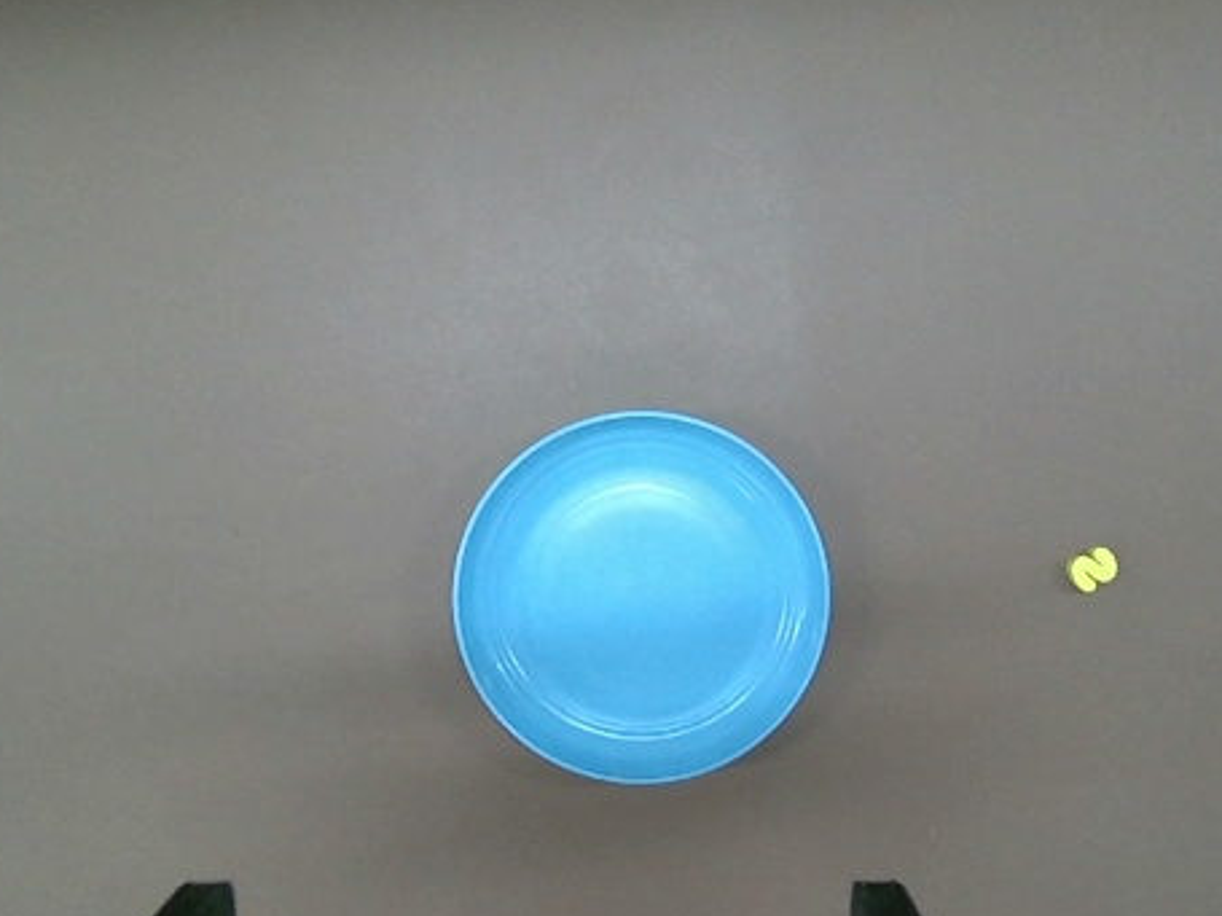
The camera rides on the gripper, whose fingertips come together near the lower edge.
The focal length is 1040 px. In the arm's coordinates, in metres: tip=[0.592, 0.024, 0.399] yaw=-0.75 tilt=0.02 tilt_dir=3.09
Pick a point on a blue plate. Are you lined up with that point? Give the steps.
Blue plate: pixel (643, 581)
Spot straight below the gripper: (607, 550)
Gap right in the image ≈ 0.019 m
Gap up in the image ≈ -0.018 m
Image right, in the arm's axes = (cos(yaw), sin(yaw)) = (cos(-0.75), sin(-0.75)) = (0.732, -0.682)
Image up, in the arm's axes = (-sin(yaw), cos(yaw)) = (0.682, 0.732)
Move = gap right × image right + gap up × image up = 0.019 × (0.732, -0.682) + (-0.018) × (0.682, 0.732) = (0.002, -0.026) m
New position = tip + move = (0.592, 0.024) + (0.002, -0.026) = (0.594, -0.002) m
Distance to move = √(0.002² + (-0.026)²) = 0.026 m
Lined up (within 0.02 m)? 0.026 ≥ 0.02, so no
